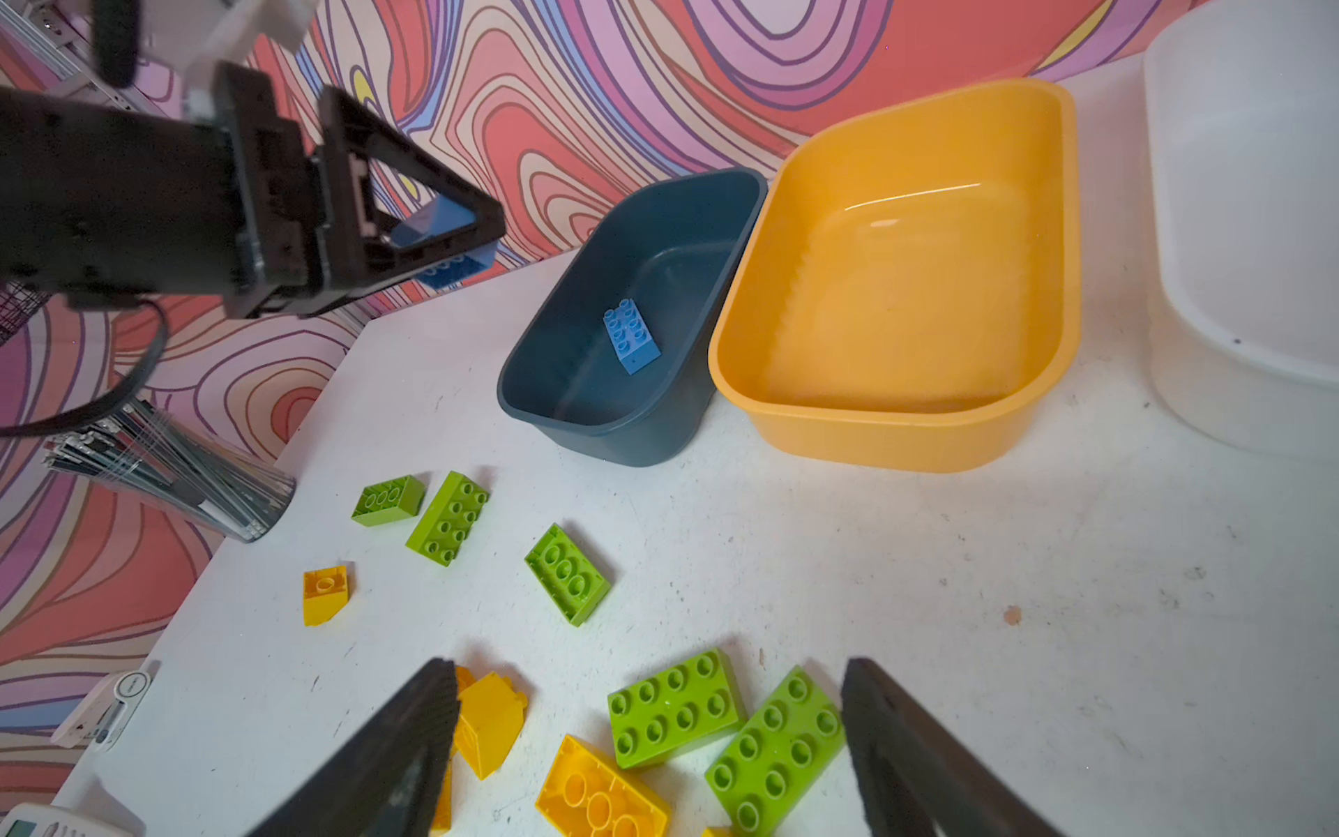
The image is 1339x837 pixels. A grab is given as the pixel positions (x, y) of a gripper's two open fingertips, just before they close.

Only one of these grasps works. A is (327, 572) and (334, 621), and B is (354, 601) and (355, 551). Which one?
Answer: A

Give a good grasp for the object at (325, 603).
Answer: [[304, 640], [351, 556]]

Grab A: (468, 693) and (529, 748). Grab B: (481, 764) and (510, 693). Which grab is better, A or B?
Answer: A

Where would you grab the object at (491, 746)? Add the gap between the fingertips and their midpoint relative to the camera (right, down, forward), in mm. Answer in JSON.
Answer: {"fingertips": [[465, 799], [524, 663]], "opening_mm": 68, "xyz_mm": [-85, 170, 274]}

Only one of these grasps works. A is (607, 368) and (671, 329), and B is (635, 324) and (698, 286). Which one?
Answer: A

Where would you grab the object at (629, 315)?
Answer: [[610, 357], [660, 324]]

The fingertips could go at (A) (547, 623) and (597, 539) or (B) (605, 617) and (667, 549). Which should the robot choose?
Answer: A

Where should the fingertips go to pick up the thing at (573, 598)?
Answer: [[543, 610], [599, 542]]

